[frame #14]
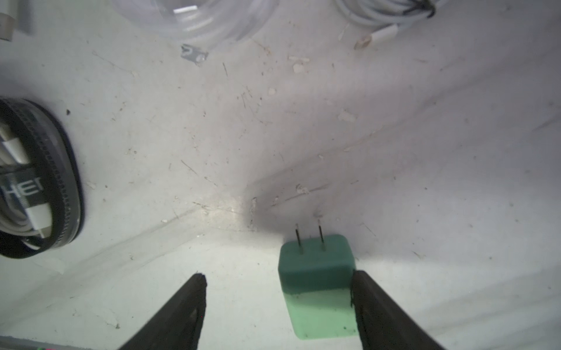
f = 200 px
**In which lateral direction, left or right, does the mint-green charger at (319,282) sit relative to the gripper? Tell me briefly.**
Right!

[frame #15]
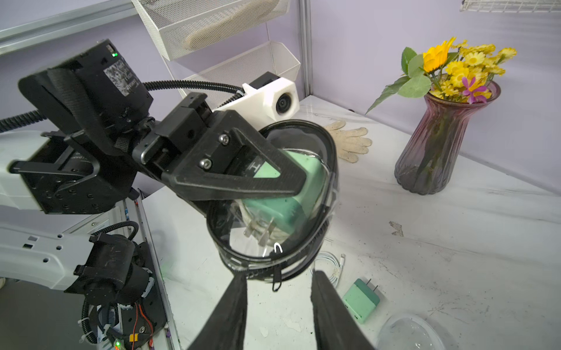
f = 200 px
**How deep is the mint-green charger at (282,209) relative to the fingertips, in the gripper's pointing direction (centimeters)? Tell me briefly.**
Approximately 2.8 cm.

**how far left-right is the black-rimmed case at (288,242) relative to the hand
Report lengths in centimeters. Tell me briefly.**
Looks like 0.6 cm right.

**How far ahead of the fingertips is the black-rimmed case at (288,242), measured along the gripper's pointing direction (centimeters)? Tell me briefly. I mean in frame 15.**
About 1.8 cm along the axis.

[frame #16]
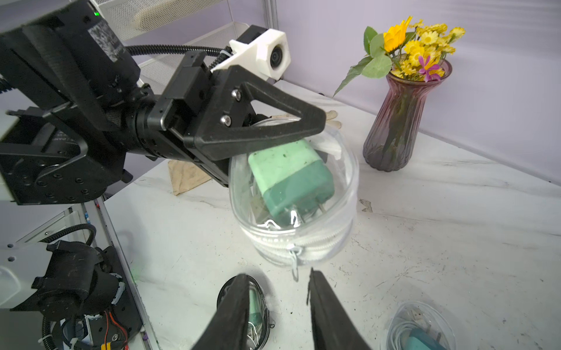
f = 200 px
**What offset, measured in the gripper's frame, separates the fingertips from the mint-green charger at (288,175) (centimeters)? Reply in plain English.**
0.6 cm right, 3.4 cm up and 3.9 cm forward in the hand's frame.

